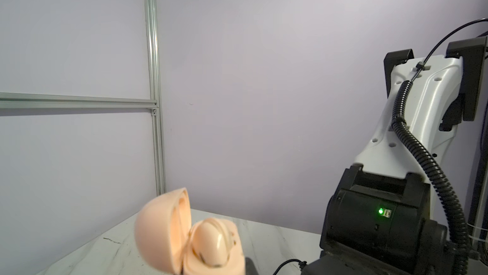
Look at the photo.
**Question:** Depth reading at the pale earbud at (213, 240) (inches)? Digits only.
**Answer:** 2.7

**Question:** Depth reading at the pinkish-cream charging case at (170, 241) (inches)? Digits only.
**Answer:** 2.7

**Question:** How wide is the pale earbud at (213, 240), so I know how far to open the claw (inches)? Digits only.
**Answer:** 0.5

